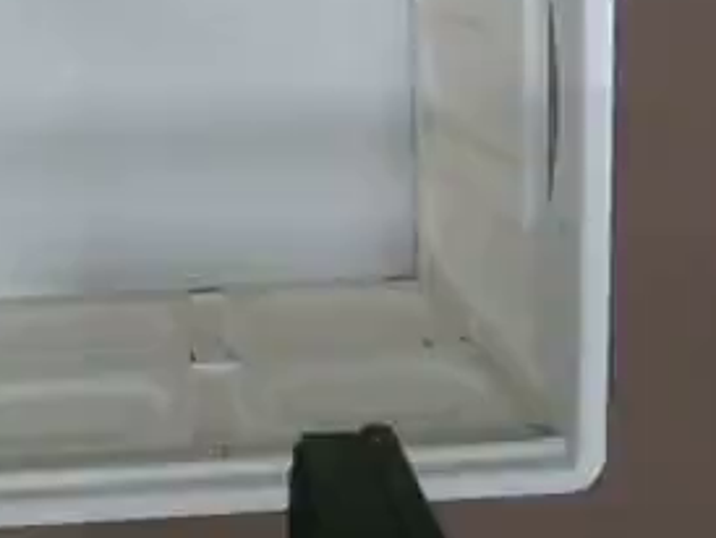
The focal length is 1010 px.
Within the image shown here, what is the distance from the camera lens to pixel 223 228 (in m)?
0.545

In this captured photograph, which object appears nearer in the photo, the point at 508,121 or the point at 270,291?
the point at 508,121

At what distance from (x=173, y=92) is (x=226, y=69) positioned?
30 millimetres

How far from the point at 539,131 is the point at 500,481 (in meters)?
0.132

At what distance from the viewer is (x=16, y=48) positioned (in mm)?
498

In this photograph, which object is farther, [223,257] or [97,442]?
[223,257]

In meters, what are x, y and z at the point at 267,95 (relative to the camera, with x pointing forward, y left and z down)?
(0.529, 0.047, -0.091)

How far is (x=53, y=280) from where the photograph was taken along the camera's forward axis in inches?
21.14

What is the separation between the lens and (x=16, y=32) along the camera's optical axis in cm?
49.6

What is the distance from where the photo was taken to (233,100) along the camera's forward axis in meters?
0.527

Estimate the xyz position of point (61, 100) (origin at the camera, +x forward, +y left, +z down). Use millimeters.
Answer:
(510, 155, -88)

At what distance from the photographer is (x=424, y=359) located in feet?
1.539

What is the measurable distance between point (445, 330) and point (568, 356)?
0.109 m

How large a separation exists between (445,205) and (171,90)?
152mm

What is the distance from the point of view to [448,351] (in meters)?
0.477

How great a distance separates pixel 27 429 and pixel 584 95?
0.246m

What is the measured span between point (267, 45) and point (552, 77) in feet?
0.573

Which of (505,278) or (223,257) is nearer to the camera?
(505,278)

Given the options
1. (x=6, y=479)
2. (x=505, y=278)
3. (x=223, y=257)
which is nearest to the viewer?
(x=6, y=479)

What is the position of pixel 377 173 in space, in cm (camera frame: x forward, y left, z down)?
(55.2, -0.9, -5.2)

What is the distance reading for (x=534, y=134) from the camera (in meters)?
0.410

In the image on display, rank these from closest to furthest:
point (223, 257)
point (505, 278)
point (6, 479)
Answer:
point (6, 479)
point (505, 278)
point (223, 257)

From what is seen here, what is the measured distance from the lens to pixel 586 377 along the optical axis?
392 millimetres
